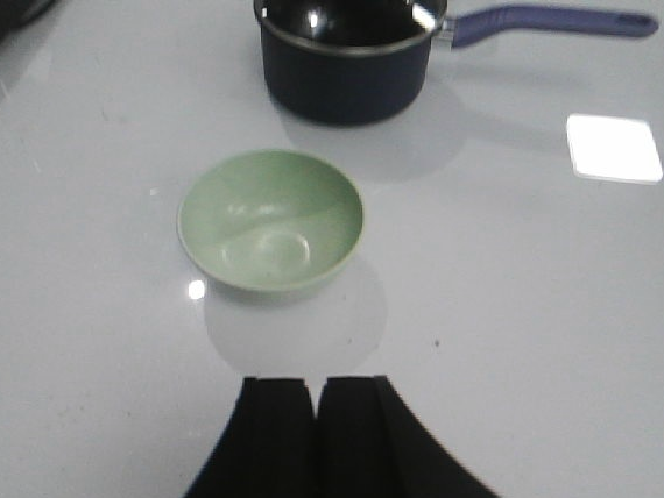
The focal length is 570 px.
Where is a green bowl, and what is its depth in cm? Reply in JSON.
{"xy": [270, 221], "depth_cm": 48.1}
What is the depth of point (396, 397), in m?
0.107
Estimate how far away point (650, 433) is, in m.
0.382
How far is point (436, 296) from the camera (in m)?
0.440
